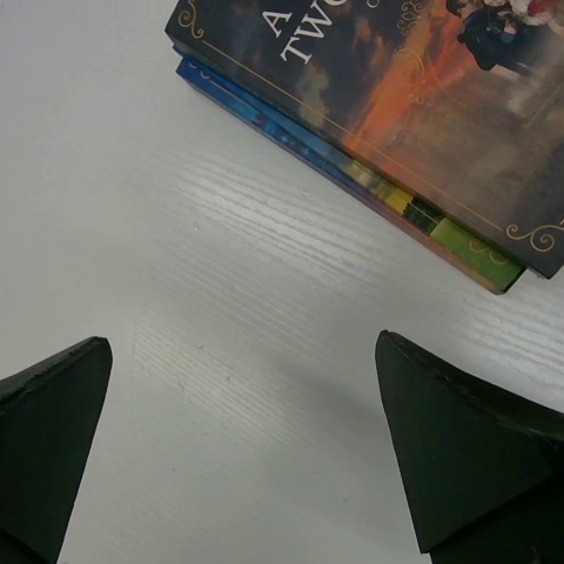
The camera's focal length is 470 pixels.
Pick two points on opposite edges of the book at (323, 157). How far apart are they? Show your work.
Physical size: about 20.6 cm
Endpoints: (181, 63), (513, 283)
Size in the image = sqrt((513 - 181)^2 + (283 - 63)^2) = 398 px
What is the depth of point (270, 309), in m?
0.263
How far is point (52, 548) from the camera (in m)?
0.108
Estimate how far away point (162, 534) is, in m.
0.281
